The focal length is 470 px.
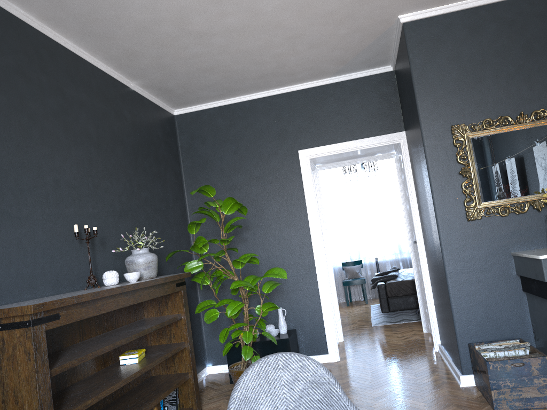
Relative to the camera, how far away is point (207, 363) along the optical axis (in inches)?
207

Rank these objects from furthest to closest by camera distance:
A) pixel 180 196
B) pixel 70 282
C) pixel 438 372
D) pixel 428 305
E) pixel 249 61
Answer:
pixel 180 196 > pixel 428 305 > pixel 249 61 > pixel 438 372 > pixel 70 282

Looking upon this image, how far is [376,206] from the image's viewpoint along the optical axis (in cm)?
940

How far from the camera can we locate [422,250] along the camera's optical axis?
484 cm

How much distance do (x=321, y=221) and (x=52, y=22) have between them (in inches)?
148

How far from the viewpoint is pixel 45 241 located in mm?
2939

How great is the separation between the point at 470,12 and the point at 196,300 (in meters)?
3.84

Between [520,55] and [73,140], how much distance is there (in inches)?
136

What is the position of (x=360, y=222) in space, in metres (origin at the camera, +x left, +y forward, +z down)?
(-1.75, 9.50, 0.21)

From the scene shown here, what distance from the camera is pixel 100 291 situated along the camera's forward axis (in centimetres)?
261

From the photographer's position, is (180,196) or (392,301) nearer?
(180,196)

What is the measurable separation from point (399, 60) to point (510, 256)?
207 cm

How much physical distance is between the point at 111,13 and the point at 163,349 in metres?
2.46

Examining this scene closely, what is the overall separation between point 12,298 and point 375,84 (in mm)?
3967

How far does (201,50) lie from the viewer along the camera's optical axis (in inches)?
157

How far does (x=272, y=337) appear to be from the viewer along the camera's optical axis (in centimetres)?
405

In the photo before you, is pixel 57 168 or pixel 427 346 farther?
pixel 427 346

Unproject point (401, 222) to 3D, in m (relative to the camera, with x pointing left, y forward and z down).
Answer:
(-2.52, 9.29, 0.19)

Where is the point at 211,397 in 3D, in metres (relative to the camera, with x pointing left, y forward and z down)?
(0.56, 4.31, 1.69)

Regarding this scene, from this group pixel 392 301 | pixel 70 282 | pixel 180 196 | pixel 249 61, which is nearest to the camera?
pixel 70 282

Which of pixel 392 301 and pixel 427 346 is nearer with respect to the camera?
pixel 427 346

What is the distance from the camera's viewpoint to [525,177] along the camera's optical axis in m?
3.65

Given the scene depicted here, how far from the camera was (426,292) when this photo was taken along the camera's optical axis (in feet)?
15.9
